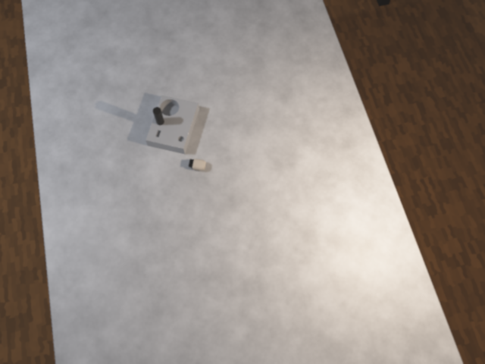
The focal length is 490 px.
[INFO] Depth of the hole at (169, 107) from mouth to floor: 2.6 centimetres
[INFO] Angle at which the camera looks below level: 68 deg
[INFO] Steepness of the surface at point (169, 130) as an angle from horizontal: 0 deg
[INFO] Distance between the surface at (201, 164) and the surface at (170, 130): 10.6 centimetres
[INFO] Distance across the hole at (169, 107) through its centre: 4.5 centimetres
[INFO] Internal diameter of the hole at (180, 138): 1.4 centimetres
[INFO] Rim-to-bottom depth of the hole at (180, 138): 0.9 centimetres
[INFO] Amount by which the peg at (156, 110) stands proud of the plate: 5.0 centimetres
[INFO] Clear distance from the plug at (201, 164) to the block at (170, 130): 2.3 centimetres
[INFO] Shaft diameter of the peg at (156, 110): 1.9 centimetres
